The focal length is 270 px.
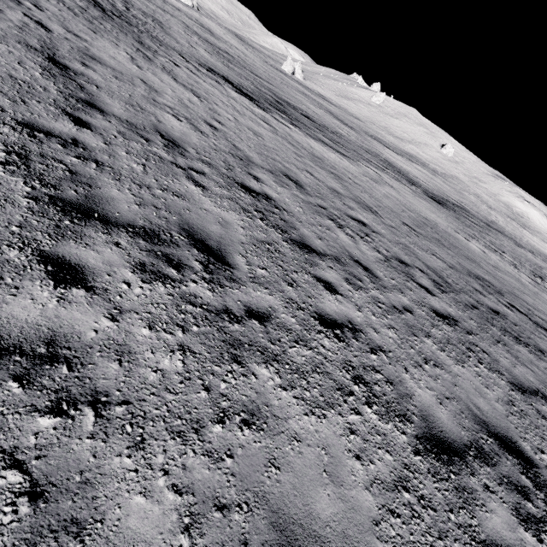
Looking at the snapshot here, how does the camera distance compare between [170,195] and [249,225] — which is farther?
[249,225]

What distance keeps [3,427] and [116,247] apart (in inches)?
85.6

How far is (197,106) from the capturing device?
10.3m

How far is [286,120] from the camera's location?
18.2 meters

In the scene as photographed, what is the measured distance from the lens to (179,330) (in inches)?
123

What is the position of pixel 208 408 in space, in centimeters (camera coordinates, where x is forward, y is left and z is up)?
(266, 63, -131)

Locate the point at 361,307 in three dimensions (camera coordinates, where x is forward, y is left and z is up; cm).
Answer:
(541, -175, -67)

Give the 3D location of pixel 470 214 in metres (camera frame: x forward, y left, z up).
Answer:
(33.34, -24.02, 7.24)

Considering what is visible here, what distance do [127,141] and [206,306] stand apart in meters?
4.47

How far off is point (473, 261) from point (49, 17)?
20055mm

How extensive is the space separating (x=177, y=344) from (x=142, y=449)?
1.01 m

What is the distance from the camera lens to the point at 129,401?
2.37 metres

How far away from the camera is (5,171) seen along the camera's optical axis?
3555 millimetres

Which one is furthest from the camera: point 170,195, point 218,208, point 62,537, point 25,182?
point 218,208

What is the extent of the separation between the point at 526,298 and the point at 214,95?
18043 mm

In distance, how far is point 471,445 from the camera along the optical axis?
4031 millimetres

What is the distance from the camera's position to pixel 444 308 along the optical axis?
7.46 meters

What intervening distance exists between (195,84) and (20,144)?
11.4m

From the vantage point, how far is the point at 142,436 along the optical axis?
2.24m

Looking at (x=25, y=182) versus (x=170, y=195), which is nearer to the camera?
(x=25, y=182)

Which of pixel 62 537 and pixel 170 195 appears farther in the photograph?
pixel 170 195

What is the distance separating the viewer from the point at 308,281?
5168 mm

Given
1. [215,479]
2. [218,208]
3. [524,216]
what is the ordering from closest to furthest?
1. [215,479]
2. [218,208]
3. [524,216]
